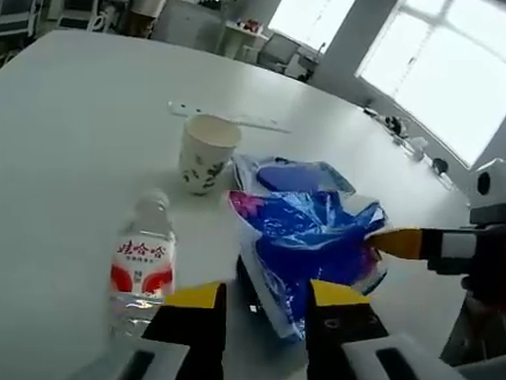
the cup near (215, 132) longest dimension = 9.2 centimetres
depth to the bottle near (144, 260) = 14.5 centimetres
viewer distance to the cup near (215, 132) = 29.0 centimetres
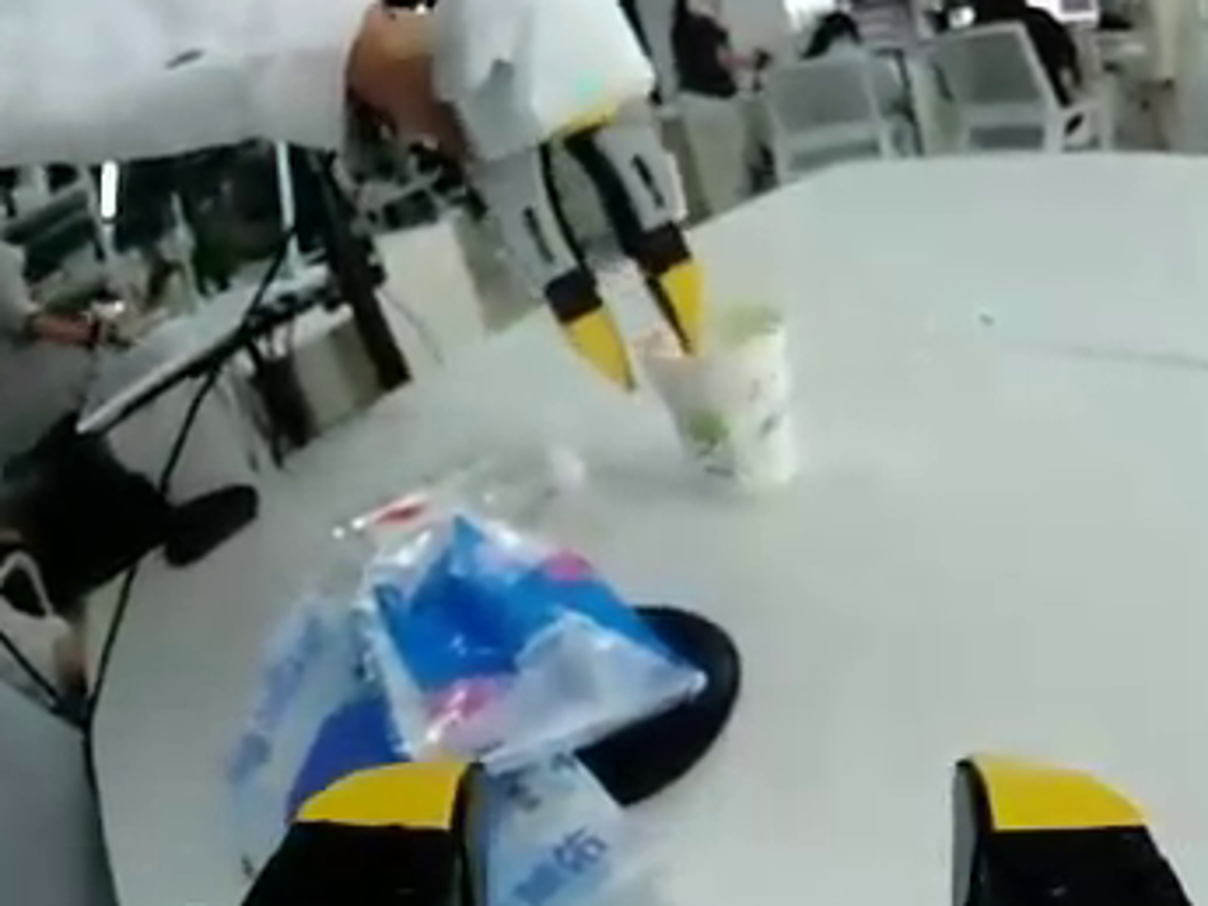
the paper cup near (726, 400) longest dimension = 8.3 centimetres
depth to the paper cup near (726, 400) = 34.4 centimetres
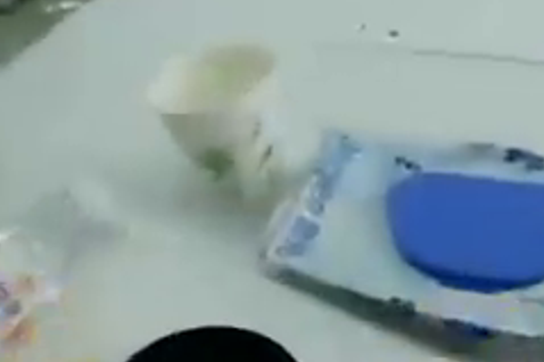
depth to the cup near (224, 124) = 24.9 centimetres
